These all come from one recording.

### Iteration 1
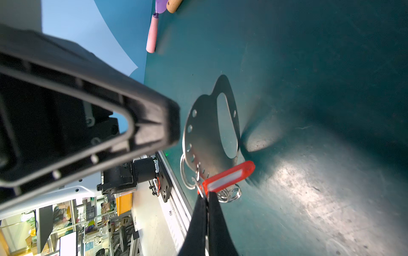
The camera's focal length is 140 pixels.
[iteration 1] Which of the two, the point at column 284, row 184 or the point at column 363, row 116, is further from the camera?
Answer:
the point at column 284, row 184

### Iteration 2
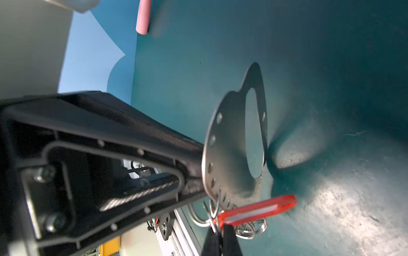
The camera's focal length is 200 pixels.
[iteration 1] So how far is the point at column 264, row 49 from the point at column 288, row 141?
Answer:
0.101 m
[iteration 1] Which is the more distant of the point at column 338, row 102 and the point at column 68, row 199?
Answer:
the point at column 68, row 199
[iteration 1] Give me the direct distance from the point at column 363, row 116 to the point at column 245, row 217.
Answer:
0.166 m
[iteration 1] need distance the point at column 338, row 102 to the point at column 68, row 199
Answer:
0.454 m
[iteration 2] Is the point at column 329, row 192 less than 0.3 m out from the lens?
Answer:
yes
